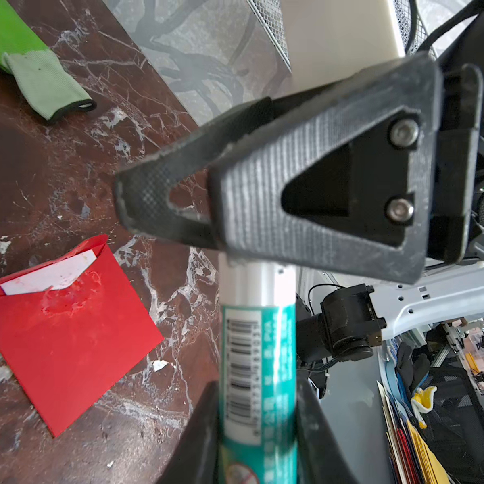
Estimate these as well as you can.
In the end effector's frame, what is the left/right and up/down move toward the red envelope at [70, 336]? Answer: 15.1 centimeters left and 7.5 centimeters down
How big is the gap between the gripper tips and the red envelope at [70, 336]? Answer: Around 19.6 centimeters
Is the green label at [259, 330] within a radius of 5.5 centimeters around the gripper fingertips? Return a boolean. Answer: True
